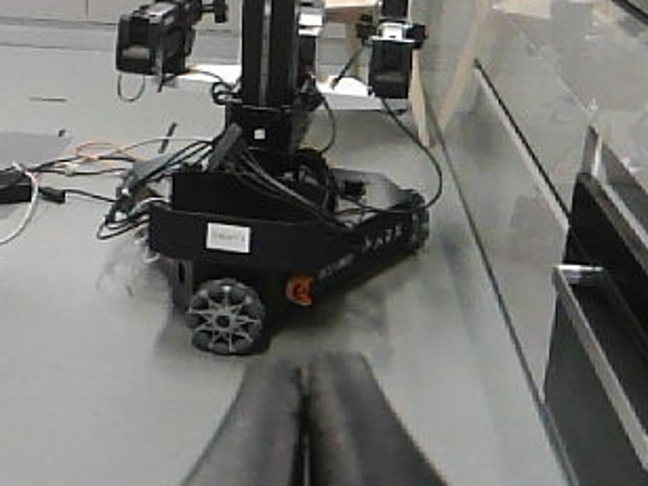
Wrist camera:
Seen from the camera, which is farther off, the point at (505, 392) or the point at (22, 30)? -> point at (22, 30)
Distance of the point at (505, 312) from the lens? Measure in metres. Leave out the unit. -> 2.12
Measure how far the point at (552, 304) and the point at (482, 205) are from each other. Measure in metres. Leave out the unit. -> 0.69
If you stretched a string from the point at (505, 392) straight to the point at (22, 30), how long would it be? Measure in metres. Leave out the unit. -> 2.79
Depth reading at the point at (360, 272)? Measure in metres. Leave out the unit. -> 2.26
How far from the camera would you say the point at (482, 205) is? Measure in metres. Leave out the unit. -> 2.37
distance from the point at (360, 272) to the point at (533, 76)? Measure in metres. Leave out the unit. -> 0.63
